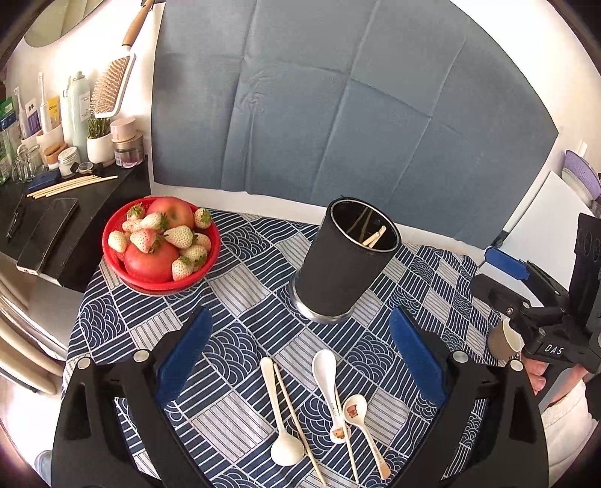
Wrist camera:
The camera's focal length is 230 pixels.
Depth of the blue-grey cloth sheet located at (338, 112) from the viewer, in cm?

The camera is 39.1 cm from the blue-grey cloth sheet located at (338, 112).

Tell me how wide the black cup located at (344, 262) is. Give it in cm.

Around 9.3 cm, I'd say.

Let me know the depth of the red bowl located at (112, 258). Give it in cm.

About 22.0 cm from the camera.

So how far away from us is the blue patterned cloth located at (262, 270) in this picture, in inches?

It's 15.2 in away.

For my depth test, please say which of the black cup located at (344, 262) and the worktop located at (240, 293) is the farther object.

Farther: the worktop

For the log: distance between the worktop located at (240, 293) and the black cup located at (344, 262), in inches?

It comes to 6.6 in.

